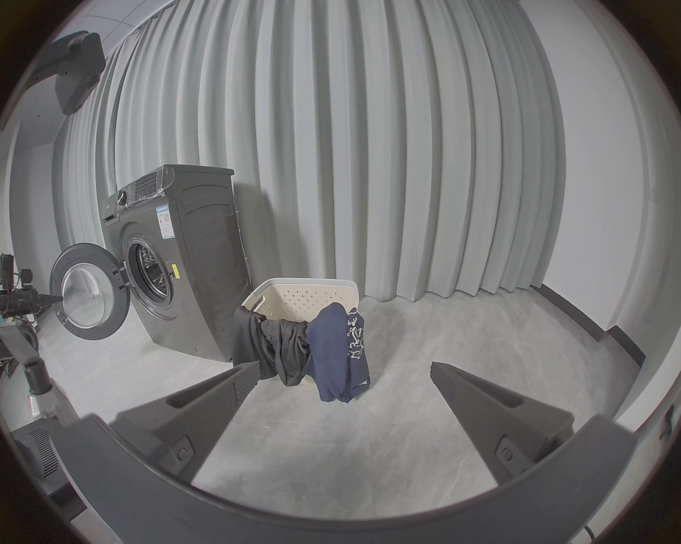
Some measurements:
What distance is the surface at (469, 251) from the camera at? Reply in plain English.
Answer:
About 105.6cm.
Is the surface at (384, 261) or is the surface at (378, 142) the farther one from the camera? Reply in plain English.
Answer:
the surface at (384, 261)
What's the camera depth reading for the basket @ (304, 298)? Reply in plain English.
Answer:
Approximately 76.4cm.
